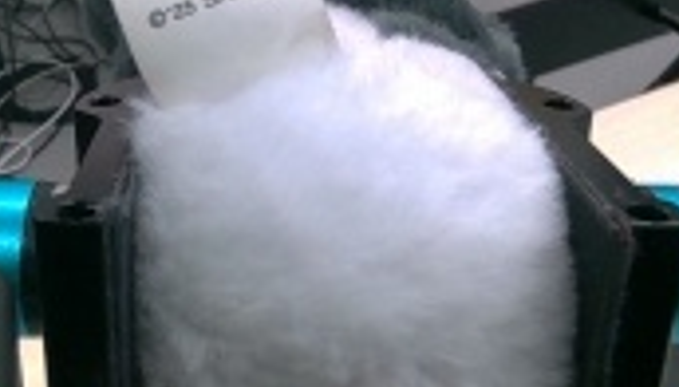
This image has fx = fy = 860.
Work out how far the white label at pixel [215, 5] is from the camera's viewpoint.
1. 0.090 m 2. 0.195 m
1
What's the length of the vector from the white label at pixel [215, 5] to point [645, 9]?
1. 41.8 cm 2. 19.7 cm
2
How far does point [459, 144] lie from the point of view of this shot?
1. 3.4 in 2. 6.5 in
1
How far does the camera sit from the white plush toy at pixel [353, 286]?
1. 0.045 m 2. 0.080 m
2
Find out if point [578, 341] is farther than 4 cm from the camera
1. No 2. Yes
2
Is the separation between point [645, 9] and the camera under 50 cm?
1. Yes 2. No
1
